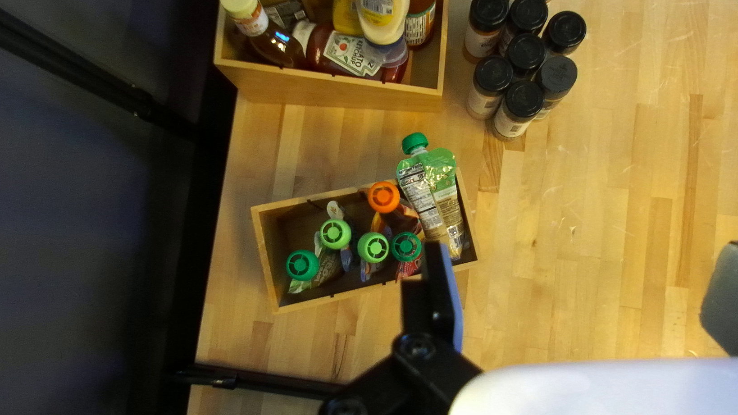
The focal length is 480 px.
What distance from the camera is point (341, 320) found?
0.633 meters

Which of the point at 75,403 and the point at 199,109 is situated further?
the point at 199,109

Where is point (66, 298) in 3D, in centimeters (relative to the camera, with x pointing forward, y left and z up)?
(64.1, 40.4, -12.2)

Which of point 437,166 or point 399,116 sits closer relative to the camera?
point 437,166

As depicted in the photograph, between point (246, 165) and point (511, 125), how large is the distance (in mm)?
363

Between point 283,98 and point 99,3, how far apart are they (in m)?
0.268

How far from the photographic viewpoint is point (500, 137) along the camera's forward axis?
0.647 m

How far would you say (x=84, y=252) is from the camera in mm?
664

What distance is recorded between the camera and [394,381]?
0.102 metres

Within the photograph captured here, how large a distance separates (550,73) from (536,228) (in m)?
0.200

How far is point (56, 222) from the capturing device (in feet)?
2.014

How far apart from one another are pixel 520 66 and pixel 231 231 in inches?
16.95

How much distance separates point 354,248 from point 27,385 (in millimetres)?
439

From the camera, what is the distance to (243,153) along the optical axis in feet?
2.226

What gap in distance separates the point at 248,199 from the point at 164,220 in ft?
0.839

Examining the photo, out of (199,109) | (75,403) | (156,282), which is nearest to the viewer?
(75,403)

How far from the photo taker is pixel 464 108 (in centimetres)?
65.9

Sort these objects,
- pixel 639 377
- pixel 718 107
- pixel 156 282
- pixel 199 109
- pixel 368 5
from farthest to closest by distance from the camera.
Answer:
pixel 199 109 → pixel 156 282 → pixel 718 107 → pixel 368 5 → pixel 639 377

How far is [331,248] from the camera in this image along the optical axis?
0.620 metres

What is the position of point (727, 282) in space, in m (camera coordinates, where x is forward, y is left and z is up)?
(0.137, -0.107, -0.022)

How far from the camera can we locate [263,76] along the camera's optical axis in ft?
1.951

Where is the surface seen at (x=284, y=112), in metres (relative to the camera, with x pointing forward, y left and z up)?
(0.681, 0.118, 0.133)

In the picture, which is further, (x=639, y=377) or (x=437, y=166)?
(x=437, y=166)
